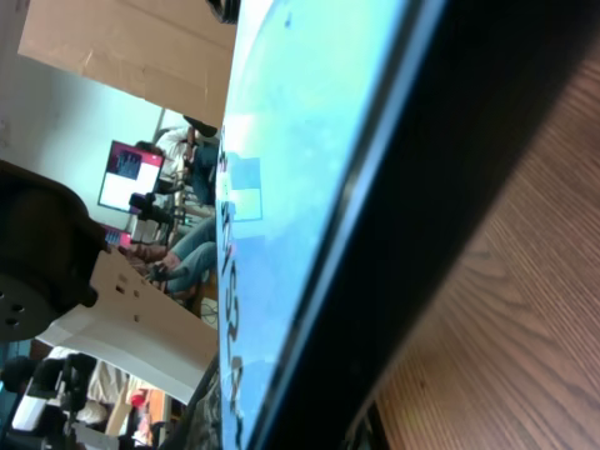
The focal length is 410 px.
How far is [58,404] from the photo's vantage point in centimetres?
96.4

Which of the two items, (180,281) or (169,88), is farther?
(180,281)

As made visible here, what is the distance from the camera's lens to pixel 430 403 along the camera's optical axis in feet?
1.279

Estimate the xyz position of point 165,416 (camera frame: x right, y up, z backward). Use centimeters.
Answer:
(-48.7, -69.5, -142.4)

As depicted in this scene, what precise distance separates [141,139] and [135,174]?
1.211 meters

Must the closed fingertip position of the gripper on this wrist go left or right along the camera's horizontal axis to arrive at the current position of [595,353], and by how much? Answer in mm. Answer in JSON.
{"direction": "right", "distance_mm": 203}

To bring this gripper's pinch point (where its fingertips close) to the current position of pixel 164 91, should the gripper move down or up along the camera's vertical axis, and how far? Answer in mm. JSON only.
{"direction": "up", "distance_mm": 286}

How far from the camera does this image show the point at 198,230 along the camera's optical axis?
2055mm

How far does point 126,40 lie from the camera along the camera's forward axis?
2.301ft

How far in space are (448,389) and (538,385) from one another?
0.274 feet

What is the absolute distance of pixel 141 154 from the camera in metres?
2.677

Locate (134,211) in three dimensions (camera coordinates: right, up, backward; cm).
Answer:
(-101.8, 8.1, -240.2)

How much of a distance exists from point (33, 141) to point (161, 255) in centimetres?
206.5

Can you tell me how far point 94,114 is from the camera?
347.0 cm

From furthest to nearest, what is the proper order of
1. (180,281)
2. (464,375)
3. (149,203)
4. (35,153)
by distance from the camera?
1. (35,153)
2. (149,203)
3. (180,281)
4. (464,375)

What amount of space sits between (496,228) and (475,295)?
0.209 feet

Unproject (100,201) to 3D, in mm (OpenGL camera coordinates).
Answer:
(-1319, 153, -2563)

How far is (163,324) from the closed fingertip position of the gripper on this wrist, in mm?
224

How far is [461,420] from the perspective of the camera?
356mm

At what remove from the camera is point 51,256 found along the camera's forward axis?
0.227 meters

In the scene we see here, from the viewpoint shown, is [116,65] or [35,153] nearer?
[116,65]

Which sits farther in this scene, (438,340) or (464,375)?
(438,340)

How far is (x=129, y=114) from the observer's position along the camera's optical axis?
3603 millimetres

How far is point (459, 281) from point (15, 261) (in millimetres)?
365

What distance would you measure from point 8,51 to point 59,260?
0.118 m

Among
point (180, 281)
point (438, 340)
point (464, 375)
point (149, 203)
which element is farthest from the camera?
point (149, 203)

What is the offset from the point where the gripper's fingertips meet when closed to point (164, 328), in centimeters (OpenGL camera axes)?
(-9.1, -4.2, -19.8)
